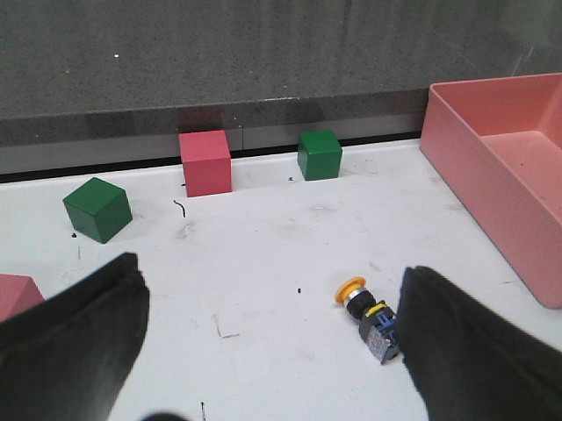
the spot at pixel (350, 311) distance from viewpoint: 16.7in
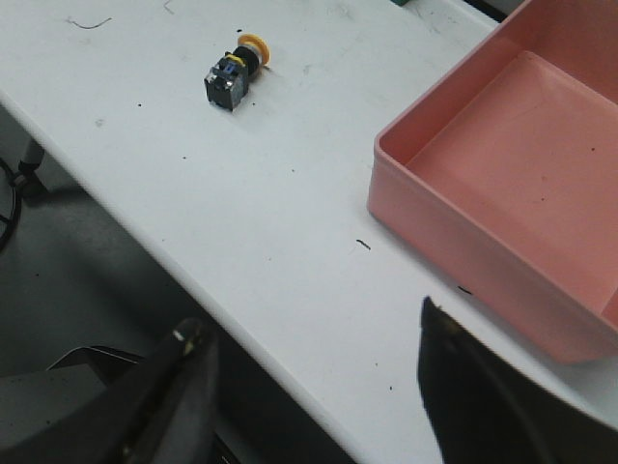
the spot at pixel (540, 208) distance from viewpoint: 18.1in
